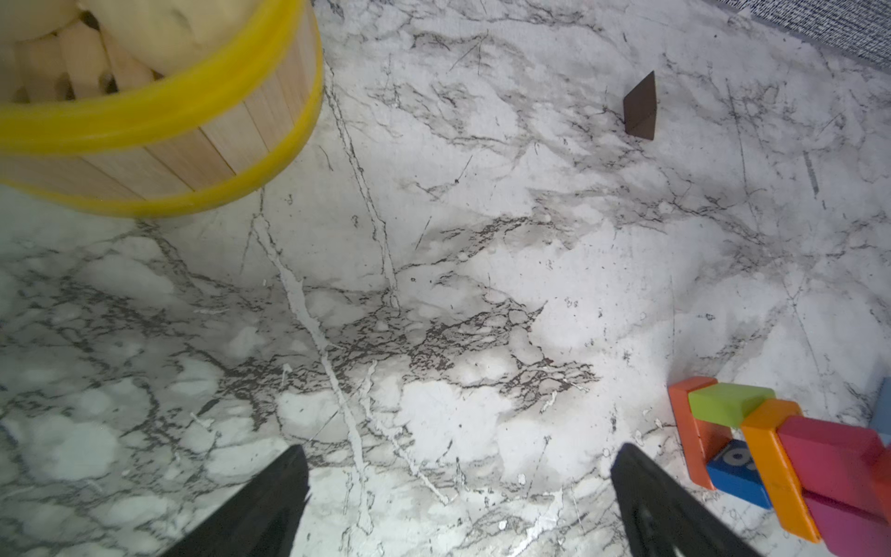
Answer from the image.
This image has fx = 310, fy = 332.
### To set a cup down as far from the dark brown block at 641,110 as possible, which side of the image should it go on, left or right? Answer in JSON.
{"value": "left"}

### If the robot shifts sideways to the camera's right, does it go away from or toward the tower? Answer in JSON.
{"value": "toward"}

### After applying np.flipud to the image, which would appear higher, the dark brown block at 641,110 or the tower? Answer in JSON.
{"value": "the tower"}

### One statement says the dark brown block at 641,110 is right of the image centre; another says it is left. Which should be rejected, the first or the second? Answer in JSON.
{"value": "the second"}

### Which way must the camera pan, right or left, for the tower to arrive at the middle of the frame? Answer in JSON.
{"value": "right"}

